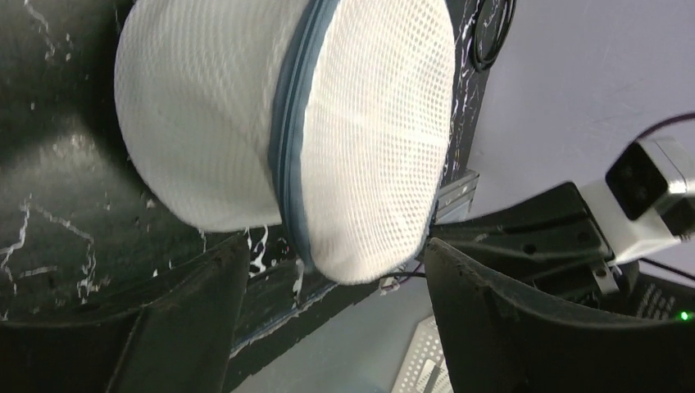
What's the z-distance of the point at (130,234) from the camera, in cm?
About 22.9 cm from the camera.
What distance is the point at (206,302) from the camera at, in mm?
The depth is 103 mm.
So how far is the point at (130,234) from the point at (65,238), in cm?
That's roughly 3.6 cm.
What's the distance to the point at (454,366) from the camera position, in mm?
111 mm from the camera.
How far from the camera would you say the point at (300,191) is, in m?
0.133 m from the camera.
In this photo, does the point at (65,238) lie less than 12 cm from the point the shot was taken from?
No
